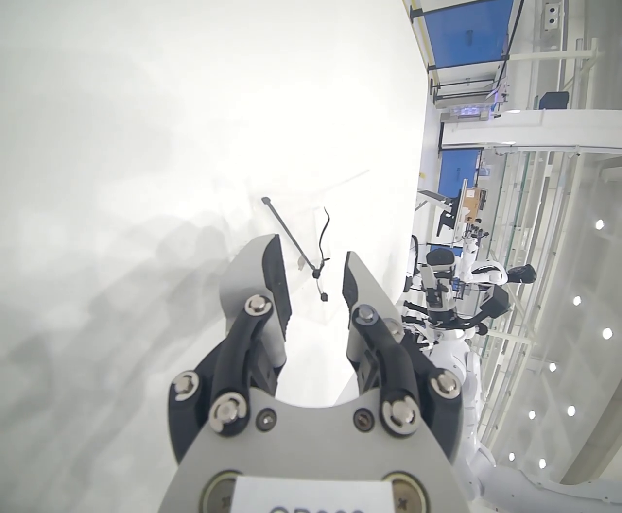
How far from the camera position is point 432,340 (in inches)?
18.25

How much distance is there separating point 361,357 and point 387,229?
0.387m

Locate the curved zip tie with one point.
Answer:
[326, 225]

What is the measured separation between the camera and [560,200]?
416.1 centimetres

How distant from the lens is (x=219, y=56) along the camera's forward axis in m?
0.108

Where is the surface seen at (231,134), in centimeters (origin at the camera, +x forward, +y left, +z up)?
(12.3, 4.6, 6.6)

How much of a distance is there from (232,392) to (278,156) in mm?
142

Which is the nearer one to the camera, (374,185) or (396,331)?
(396,331)

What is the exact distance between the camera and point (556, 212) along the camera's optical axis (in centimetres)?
424.0

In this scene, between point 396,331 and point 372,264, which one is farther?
point 372,264

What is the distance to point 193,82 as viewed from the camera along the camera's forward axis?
0.330 ft

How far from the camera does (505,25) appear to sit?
2.183 metres

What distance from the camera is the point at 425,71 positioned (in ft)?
1.703

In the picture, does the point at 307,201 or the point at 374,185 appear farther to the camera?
the point at 374,185

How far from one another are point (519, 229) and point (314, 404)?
6198mm

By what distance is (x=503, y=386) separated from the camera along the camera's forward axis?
16.413 ft

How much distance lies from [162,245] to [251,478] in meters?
0.094

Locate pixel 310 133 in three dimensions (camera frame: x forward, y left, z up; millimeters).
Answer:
(185, 5, 99)

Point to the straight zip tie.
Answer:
[287, 229]
